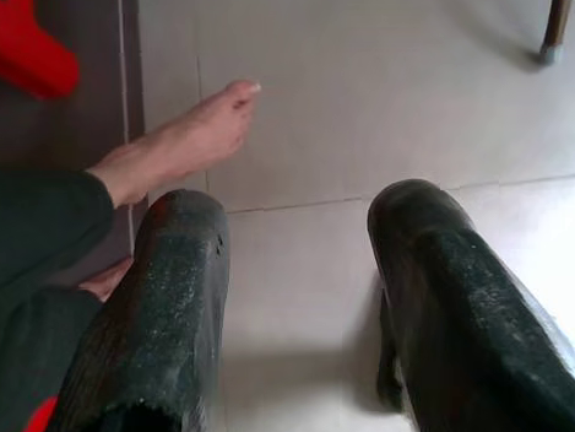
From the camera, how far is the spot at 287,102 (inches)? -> 26.7 in
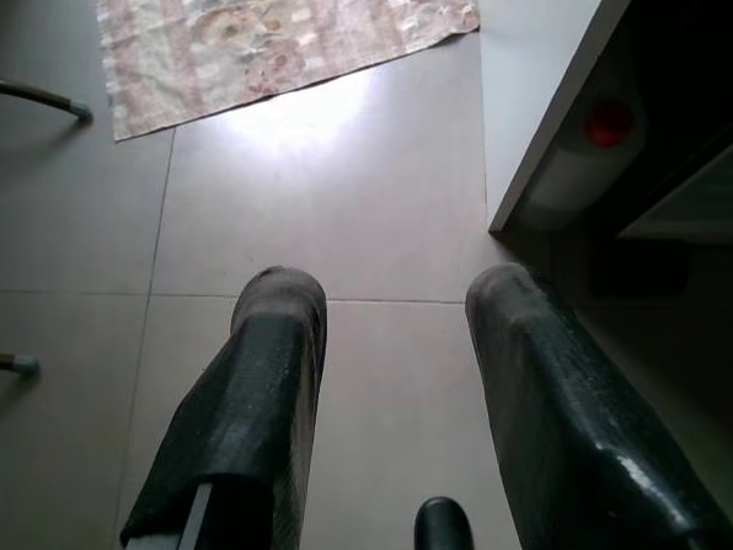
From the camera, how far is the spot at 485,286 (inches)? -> 3.8 in
